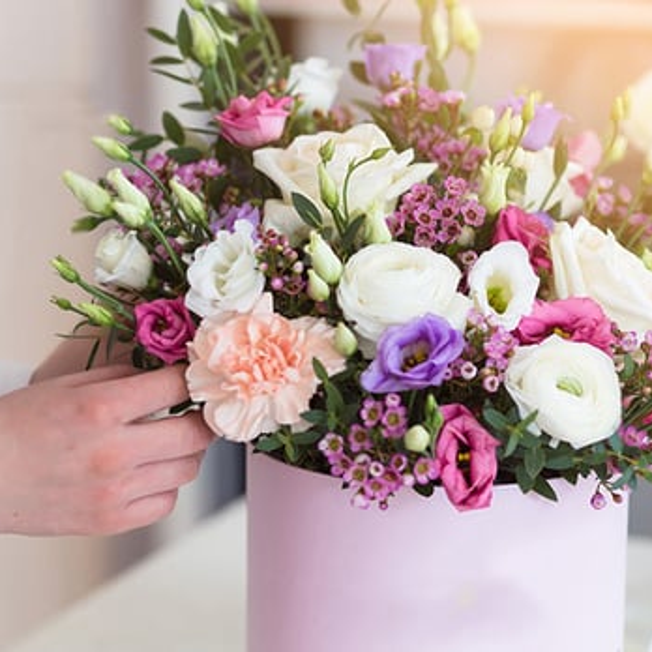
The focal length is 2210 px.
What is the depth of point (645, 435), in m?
1.103
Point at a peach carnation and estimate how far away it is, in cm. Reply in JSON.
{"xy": [257, 370], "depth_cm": 110.5}
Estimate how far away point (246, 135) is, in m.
1.229
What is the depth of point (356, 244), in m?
1.143
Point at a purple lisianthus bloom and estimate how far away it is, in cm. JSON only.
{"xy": [413, 355], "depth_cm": 110.1}
